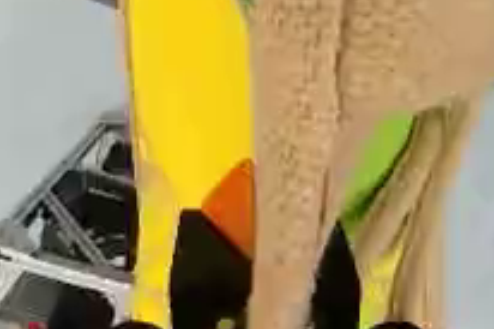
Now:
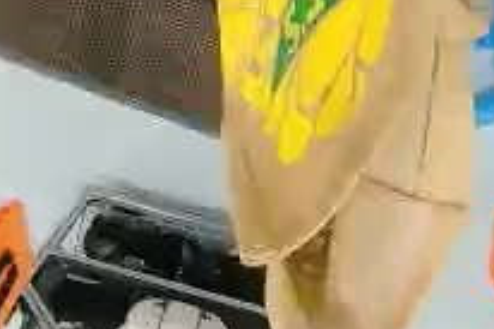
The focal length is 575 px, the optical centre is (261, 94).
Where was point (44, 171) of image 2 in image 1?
[52, 133]
